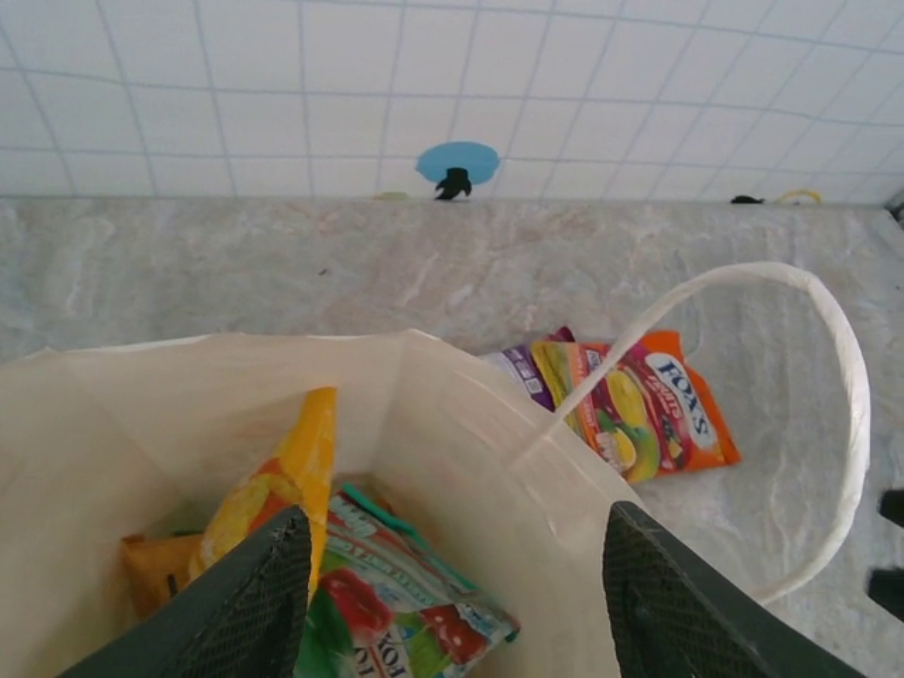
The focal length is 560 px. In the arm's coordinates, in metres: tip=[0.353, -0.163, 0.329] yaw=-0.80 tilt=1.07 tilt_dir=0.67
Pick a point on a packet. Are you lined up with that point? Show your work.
Packet: at (390, 613)
Where the gripper would land, going straight down: (382, 634)
Offset right in the image ≈ 0.003 m
Offset up in the image ≈ 0.009 m
Image right, in the arm's axes = (cos(yaw), sin(yaw)) = (cos(-0.80), sin(-0.80)) = (0.697, -0.717)
Image up, in the arm's axes = (-sin(yaw), cos(yaw)) = (0.717, 0.697)
Move = offset right × image right + offset up × image up = 0.003 × (0.697, -0.717) + 0.009 × (0.717, 0.697) = (0.009, 0.004) m
Goal = tip + move = (0.353, -0.163) + (0.009, 0.004) = (0.362, -0.159) m
Length of the move = √(0.009² + 0.004²) = 0.010 m
Lined up (within 0.02 m)? 0.010 < 0.02, so yes
